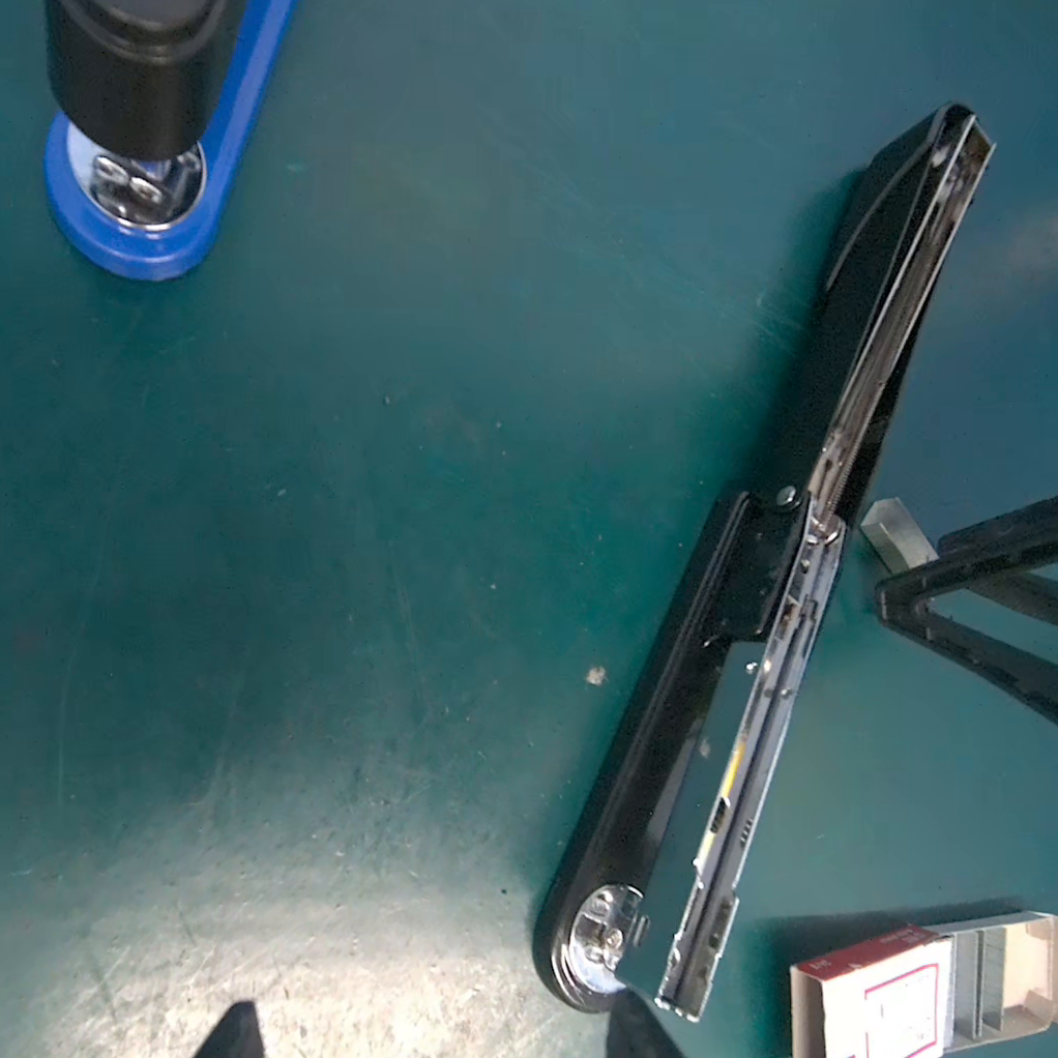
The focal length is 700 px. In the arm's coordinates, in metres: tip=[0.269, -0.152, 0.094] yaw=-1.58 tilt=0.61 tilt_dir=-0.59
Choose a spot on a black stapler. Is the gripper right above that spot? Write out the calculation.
Black stapler: at (739, 634)
Spot straight below the gripper: (303, 836)
Offset right in the image ≈ 0.114 m
Offset up in the image ≈ 0.047 m
Image right, in the arm's axes = (cos(yaw), sin(yaw)) = (cos(-1.58), sin(-1.58)) = (-0.009, -1.000)
Image up, in the arm's axes = (-sin(yaw), cos(yaw)) = (1.000, -0.009)
Move = offset right × image right + offset up × image up = 0.114 × (-0.009, -1.000) + 0.047 × (1.000, -0.009) = (0.046, -0.114) m
Target = tip + move = (0.269, -0.152) + (0.046, -0.114) = (0.315, -0.266) m
Length of the move = √(0.046² + (-0.114)²) = 0.123 m
Lined up (within 0.02 m)? 0.123 ≥ 0.02, so no
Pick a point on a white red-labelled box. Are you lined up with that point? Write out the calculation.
White red-labelled box: at (933, 1008)
Spot straight below the gripper: (303, 836)
Offset right in the image ≈ 0.215 m
Offset up in the image ≈ -0.074 m
Image right, in the arm's axes = (cos(yaw), sin(yaw)) = (cos(-1.58), sin(-1.58)) = (-0.009, -1.000)
Image up, in the arm's axes = (-sin(yaw), cos(yaw)) = (1.000, -0.009)
Move = offset right × image right + offset up × image up = 0.215 × (-0.009, -1.000) + (-0.074) × (1.000, -0.009) = (-0.076, -0.214) m
Target = tip + move = (0.269, -0.152) + (-0.076, -0.214) = (0.193, -0.366) m
Length of the move = √((-0.076)² + (-0.214)²) = 0.227 m
Lined up (within 0.02 m)? 0.227 ≥ 0.02, so no
